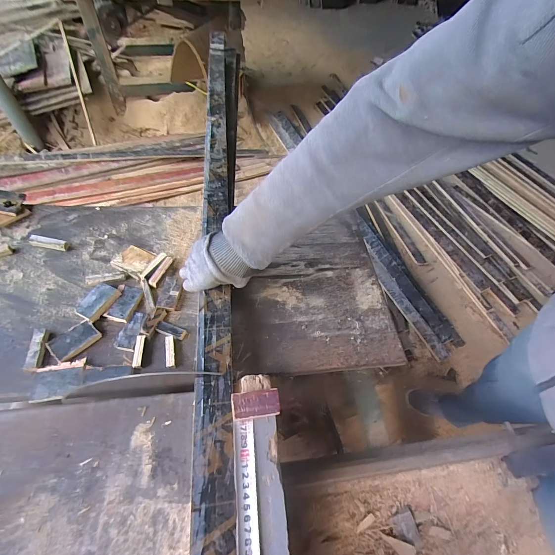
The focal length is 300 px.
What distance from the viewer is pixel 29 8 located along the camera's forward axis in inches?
67.20

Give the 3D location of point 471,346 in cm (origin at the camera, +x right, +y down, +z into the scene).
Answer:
(88.7, 31.8, 136.0)

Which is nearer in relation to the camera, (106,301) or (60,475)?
(60,475)

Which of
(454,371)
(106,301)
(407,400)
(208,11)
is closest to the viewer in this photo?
(106,301)

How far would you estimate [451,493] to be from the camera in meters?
0.464

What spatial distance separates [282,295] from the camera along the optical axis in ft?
1.852

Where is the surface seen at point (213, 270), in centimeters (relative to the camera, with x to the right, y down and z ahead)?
(-9.7, -1.1, 45.2)

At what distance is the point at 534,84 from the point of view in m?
0.215

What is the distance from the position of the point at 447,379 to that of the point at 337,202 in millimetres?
1227

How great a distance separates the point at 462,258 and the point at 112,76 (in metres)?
2.128

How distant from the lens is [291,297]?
56.5 cm

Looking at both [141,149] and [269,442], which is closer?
[269,442]

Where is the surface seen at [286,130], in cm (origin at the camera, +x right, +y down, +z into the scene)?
(6.7, -107.4, 216.9)

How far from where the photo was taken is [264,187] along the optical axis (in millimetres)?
393

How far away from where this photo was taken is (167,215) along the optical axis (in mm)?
636

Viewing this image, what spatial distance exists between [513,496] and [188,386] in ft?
1.825

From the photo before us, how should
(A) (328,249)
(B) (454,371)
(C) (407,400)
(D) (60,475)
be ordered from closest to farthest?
1. (D) (60,475)
2. (A) (328,249)
3. (C) (407,400)
4. (B) (454,371)

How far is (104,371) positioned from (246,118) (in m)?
2.098

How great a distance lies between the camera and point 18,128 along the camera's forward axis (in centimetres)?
143.3

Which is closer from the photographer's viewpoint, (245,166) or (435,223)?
(435,223)

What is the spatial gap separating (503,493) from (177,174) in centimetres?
183.4

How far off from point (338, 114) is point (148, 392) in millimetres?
441

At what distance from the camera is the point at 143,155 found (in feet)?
5.319
